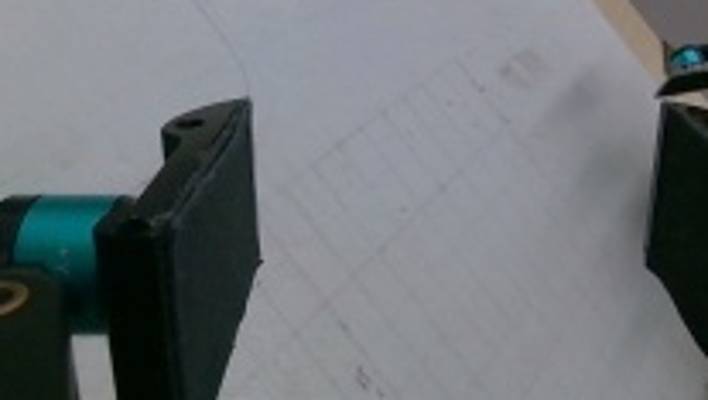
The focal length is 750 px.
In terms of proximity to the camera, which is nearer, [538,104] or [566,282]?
[566,282]

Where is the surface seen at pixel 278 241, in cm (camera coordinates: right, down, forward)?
(-3.0, 1.6, 30.4)

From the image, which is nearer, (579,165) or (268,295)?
(268,295)

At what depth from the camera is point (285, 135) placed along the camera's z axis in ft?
1.075

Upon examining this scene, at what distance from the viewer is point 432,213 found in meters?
0.361

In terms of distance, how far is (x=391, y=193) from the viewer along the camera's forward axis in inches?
13.83

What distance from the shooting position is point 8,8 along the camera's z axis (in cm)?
27.4

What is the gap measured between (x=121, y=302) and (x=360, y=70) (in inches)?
12.24

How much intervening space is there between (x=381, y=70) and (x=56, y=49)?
0.538 feet

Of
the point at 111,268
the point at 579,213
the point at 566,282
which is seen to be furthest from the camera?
the point at 579,213

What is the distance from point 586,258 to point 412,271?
13.3cm

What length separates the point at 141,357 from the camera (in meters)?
0.074

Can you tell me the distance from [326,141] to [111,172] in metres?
0.102

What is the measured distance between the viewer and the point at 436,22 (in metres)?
0.428

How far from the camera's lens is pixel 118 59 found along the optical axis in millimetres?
293

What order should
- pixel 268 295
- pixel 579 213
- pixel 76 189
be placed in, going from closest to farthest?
pixel 76 189, pixel 268 295, pixel 579 213

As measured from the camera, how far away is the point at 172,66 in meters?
0.307

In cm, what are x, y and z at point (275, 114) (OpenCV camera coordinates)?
(-3.5, -3.8, 32.9)

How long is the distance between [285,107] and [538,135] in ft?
0.587

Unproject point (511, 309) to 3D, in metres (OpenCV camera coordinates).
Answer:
(0.077, 0.053, 0.368)

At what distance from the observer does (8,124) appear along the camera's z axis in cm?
25.8

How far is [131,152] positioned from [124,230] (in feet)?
0.718

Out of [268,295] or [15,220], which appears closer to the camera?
[15,220]
